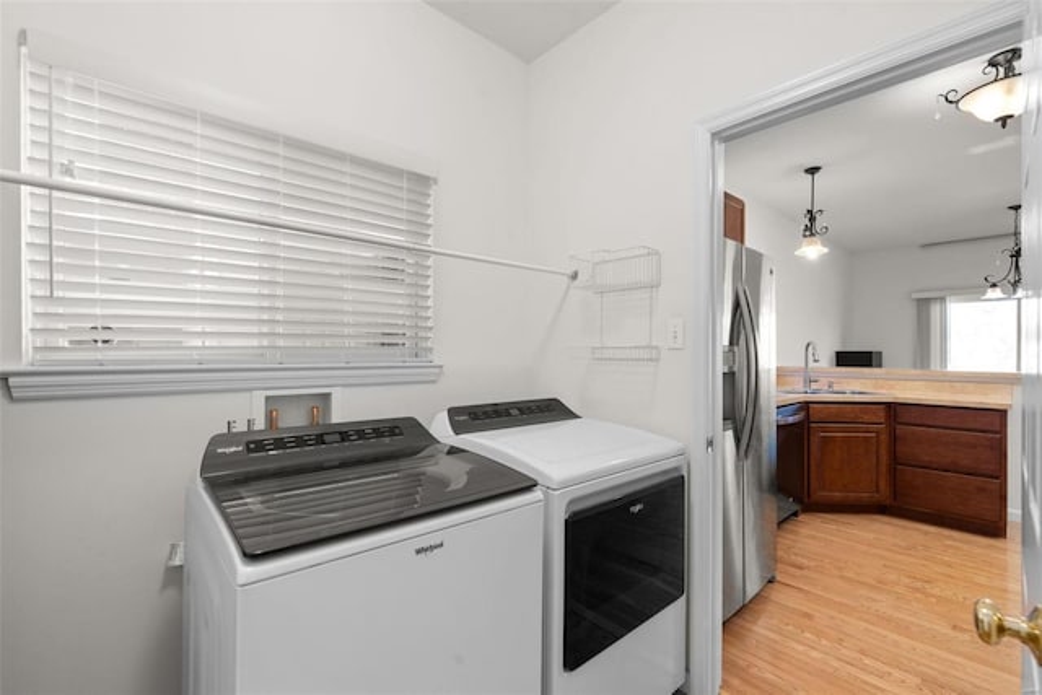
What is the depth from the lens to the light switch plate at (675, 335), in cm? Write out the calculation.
Edges: (675, 317), (675, 350)
Physical size across the view ≈ 12.3 cm
Size in the image = 350 − 317 = 33 px
Focal length ≈ 470 px
Distance from the camera = focal length × physical size / size in the image = 470 × 12.3 / 33 = 175.2 cm
